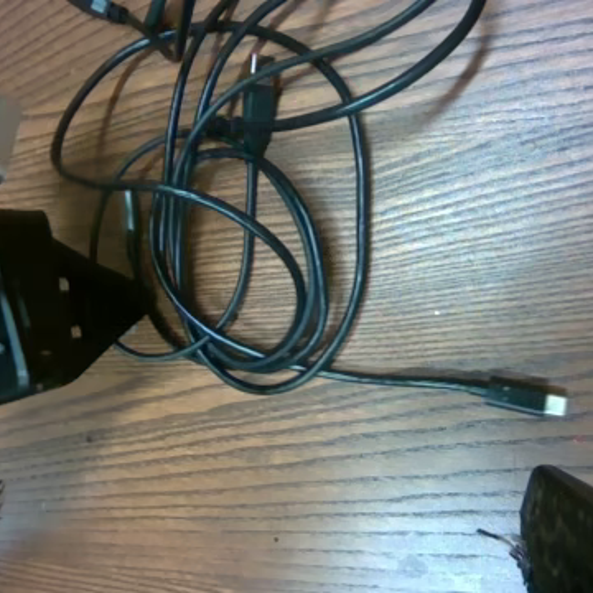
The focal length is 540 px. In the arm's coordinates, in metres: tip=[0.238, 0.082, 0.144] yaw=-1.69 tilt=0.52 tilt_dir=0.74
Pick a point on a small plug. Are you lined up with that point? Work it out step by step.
Small plug: pixel (518, 394)
Where the gripper would land: (406, 341)
Error right in the image ≈ 0.046 m
Error up in the image ≈ -0.018 m
Image right, in the arm's axes = (cos(yaw), sin(yaw)) = (cos(-1.69), sin(-1.69)) = (-0.119, -0.993)
Image up, in the arm's axes = (-sin(yaw), cos(yaw)) = (0.993, -0.119)
Move = error right × image right + error up × image up = 0.046 × (-0.119, -0.993) + (-0.018) × (0.993, -0.119) = (-0.023, -0.044) m
New position = tip + move = (0.238, 0.082) + (-0.023, -0.044) = (0.215, 0.038) m
Length of the move = √((-0.023)² + (-0.044)²) = 0.050 m
Lined up (within 0.02 m)? 0.050 ≥ 0.02, so no
